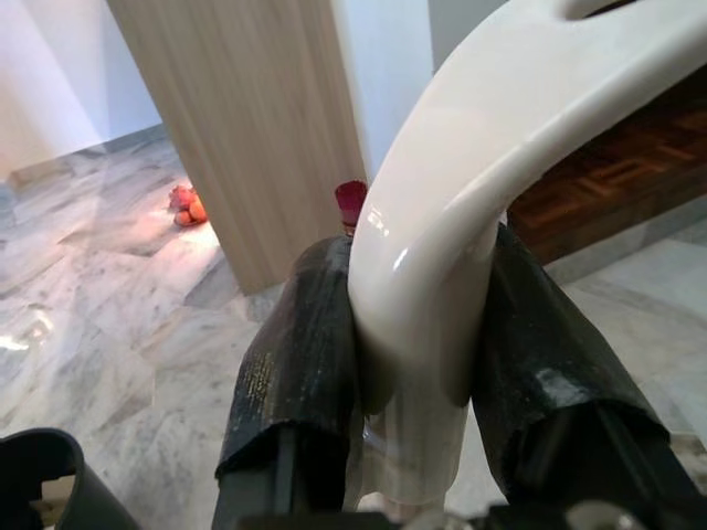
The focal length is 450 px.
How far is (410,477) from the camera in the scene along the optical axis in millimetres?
90

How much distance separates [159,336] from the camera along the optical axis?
126.9 centimetres

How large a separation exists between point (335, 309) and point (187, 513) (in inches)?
38.40

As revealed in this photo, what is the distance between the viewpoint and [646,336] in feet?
3.12

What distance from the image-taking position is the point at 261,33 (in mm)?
981

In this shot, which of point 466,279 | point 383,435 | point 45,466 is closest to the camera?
point 466,279

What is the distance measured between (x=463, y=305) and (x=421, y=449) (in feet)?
0.12

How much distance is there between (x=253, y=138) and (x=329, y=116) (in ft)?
0.65

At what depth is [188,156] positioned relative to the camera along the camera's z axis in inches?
41.90

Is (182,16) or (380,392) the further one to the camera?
(182,16)

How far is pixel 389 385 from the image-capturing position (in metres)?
0.07

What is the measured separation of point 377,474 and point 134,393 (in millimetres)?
1203

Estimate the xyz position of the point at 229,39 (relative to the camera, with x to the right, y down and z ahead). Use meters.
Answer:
(-0.276, -0.466, 0.965)

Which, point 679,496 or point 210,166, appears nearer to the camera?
point 679,496

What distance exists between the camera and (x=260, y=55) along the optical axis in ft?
3.29

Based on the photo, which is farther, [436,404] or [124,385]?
[124,385]

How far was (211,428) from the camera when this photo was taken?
98.5cm

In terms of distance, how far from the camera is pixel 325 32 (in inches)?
40.39

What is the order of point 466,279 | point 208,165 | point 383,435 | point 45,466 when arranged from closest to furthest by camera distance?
point 466,279 < point 383,435 < point 45,466 < point 208,165

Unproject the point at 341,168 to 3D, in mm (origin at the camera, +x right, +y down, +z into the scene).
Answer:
(-42, -239, 1224)

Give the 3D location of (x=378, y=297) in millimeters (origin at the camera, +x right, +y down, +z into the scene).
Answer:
(3, 5, 60)

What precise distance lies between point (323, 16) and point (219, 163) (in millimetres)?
416

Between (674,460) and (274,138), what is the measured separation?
3.695 feet
